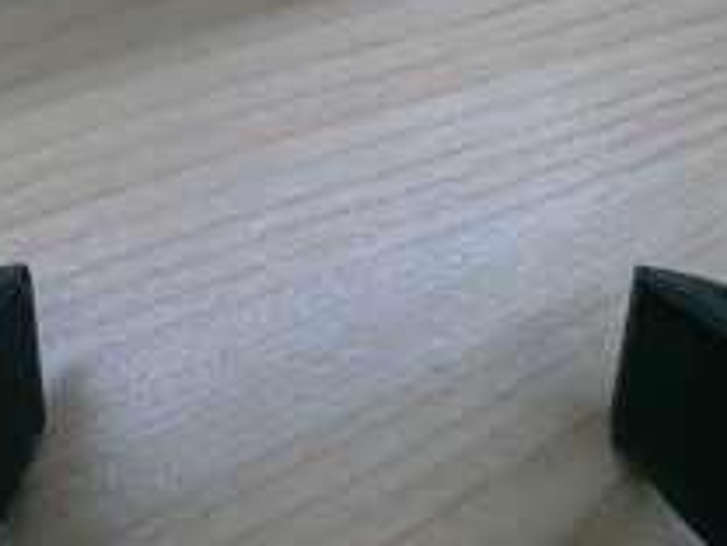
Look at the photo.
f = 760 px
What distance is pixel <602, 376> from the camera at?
That's 11.3 centimeters.
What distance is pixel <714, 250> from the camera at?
That's 12.5 centimeters.
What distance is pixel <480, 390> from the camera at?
That's 10.9 centimeters.
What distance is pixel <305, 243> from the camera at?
That's 11.7 centimeters.
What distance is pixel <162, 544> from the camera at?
That's 9.4 centimeters.
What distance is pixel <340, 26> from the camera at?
That's 13.9 centimeters.
